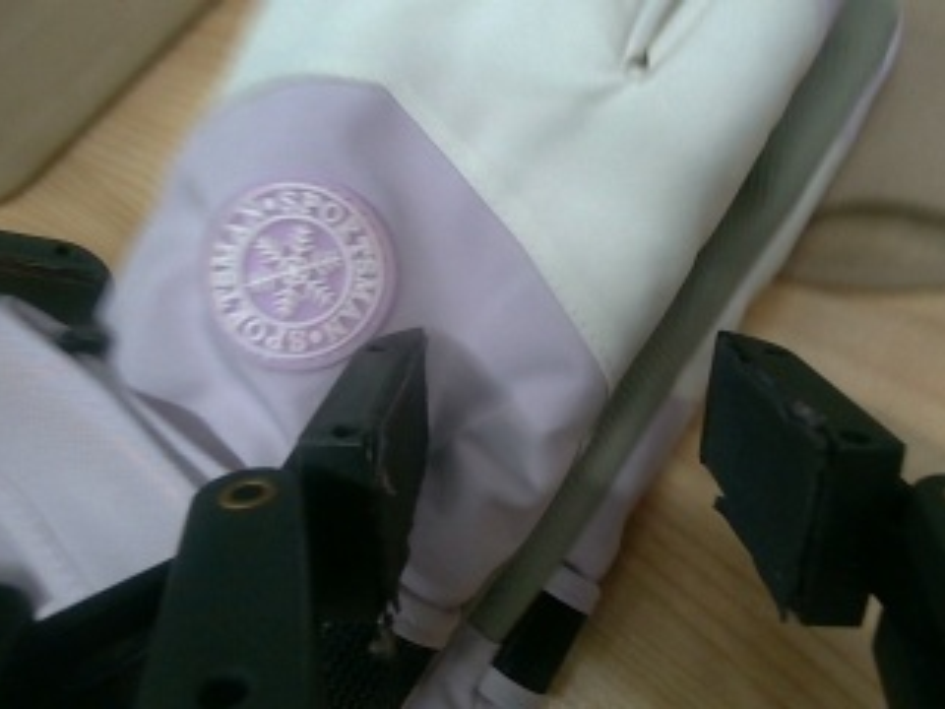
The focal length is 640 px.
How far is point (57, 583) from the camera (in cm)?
8.2
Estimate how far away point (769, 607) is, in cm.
11.8
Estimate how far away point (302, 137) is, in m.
0.114
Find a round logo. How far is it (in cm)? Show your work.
Location: (296, 273)
Endpoints: (208, 276), (391, 276)
Apparent span = 391 - 208 = 183 px
True span ≈ 3.2 cm
Distance = focal length × true span / apparent span = 640 × 3.2 / 183 = 11.2 cm
